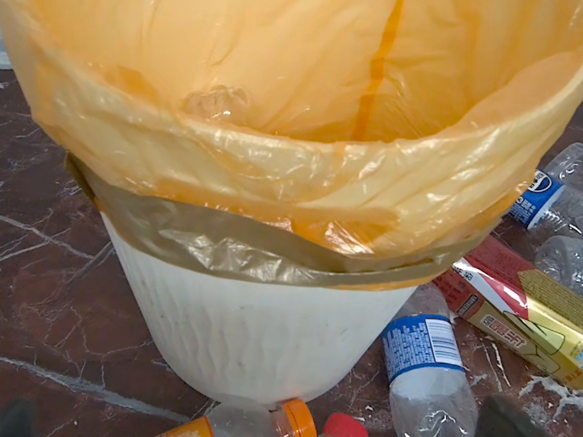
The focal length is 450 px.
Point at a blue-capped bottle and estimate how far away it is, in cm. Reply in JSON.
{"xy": [430, 392], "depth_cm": 32.8}
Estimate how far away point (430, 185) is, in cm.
13.7
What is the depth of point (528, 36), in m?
0.231
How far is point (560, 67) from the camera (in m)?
0.161
